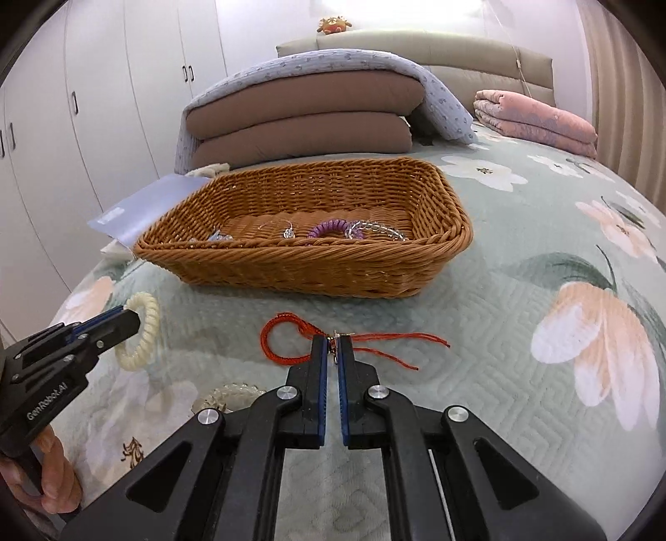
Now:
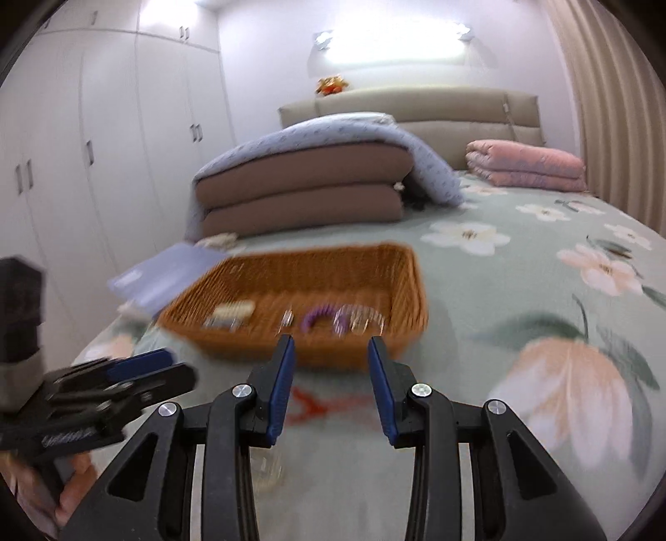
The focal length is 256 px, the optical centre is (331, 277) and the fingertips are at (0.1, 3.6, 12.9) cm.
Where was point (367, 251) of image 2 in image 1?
[383, 163]
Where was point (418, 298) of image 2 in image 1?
[456, 207]
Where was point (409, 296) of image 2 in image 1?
[440, 209]
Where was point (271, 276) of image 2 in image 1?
[268, 193]
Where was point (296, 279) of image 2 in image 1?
[298, 197]
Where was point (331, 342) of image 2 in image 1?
[347, 250]
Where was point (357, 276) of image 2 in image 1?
[370, 194]
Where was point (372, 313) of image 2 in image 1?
[391, 230]
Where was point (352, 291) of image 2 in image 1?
[364, 211]
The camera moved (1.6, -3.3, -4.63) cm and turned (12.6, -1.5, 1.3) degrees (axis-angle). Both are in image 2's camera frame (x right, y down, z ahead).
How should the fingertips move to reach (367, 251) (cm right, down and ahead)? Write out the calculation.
Same point in image 1: (383, 163)
Lens distortion: too large to triangulate
Depth: about 33.0 cm
Right of the camera = (x - centre x) * depth / focal length = (367 - 331) * 33.0 / 256 = 4.6 cm
Down from the camera = (y - centre y) * depth / focal length = (251 - 277) * 33.0 / 256 = -3.4 cm
From the fingertips = (right, down, depth) - fingertips = (4.6, -3.4, 33.0) - (0.1, 3.6, 12.9) = (4.5, -7.0, 20.1) cm
Between the fingers? no
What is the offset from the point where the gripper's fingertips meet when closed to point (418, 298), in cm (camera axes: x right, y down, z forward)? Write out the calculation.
Same point in image 1: (456, 207)
Lens distortion: too large to triangulate
Depth: about 21.0 cm
Right of the camera: about 7.5 cm
Down from the camera: about 1.8 cm
From the fingertips = (right, down, depth) - fingertips = (7.5, 1.8, 21.0) - (0.1, 3.6, 12.9) = (7.4, -1.8, 8.1) cm
Between the fingers? no
